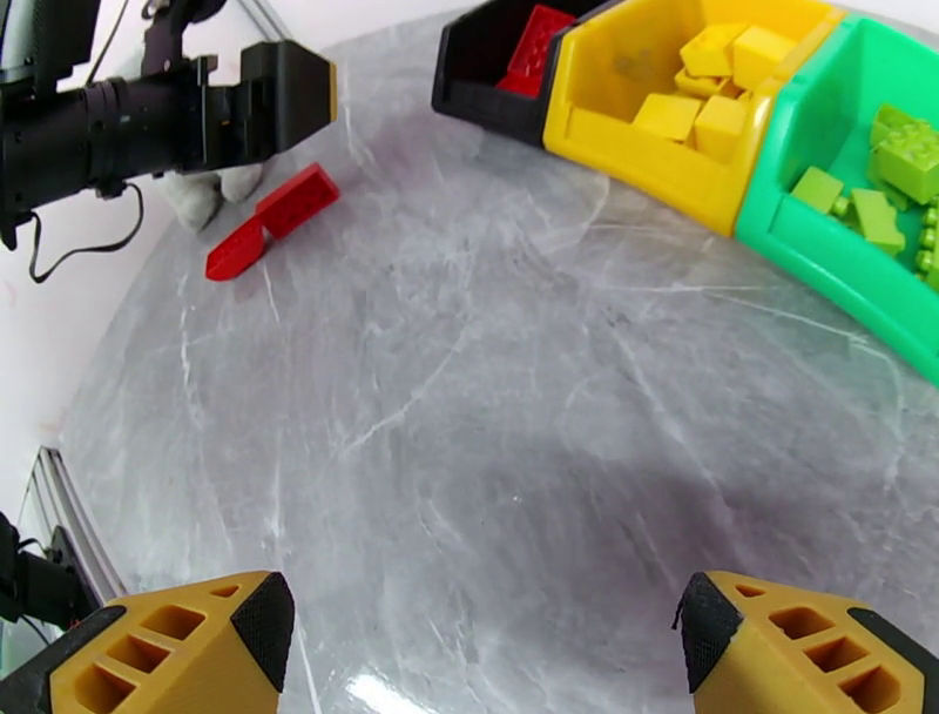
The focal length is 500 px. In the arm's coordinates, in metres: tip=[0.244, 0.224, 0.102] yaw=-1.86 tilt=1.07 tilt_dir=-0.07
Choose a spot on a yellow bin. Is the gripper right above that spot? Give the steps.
Yellow bin: at (657, 153)
Going straight down, the gripper lands at: (583, 615)
Gap right in the picture ≈ 0.066 m
Gap up in the picture ≈ 0.182 m
Picture right, in the arm's axes = (cos(yaw), sin(yaw)) = (cos(-1.86), sin(-1.86)) = (-0.285, -0.958)
Picture up, in the arm's axes = (-sin(yaw), cos(yaw)) = (0.958, -0.285)
Move = gap right × picture right + gap up × picture up = 0.066 × (-0.285, -0.958) + 0.182 × (0.958, -0.285) = (0.156, -0.115) m
Goal = tip + move = (0.244, 0.224) + (0.156, -0.115) = (0.400, 0.109) m
Distance to move = √(0.156² + (-0.115)²) = 0.194 m
Lined up (within 0.02 m)? 0.194 ≥ 0.02, so no
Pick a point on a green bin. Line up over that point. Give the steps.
Green bin: at (822, 254)
Going straight down, the gripper lands at: (583, 615)
Gap right in the picture ≈ 0.118 m
Gap up in the picture ≈ 0.109 m
Picture right, in the arm's axes = (cos(yaw), sin(yaw)) = (cos(-1.86), sin(-1.86)) = (-0.285, -0.958)
Picture up, in the arm's axes = (-sin(yaw), cos(yaw)) = (0.958, -0.285)
Move = gap right × picture right + gap up × picture up = 0.118 × (-0.285, -0.958) + 0.109 × (0.958, -0.285) = (0.071, -0.144) m
Goal = tip + move = (0.244, 0.224) + (0.071, -0.144) = (0.315, 0.080) m
Distance to move = √(0.071² + (-0.144)²) = 0.161 m
Lined up before the move (within 0.02 m)? 0.161 ≥ 0.02, so no
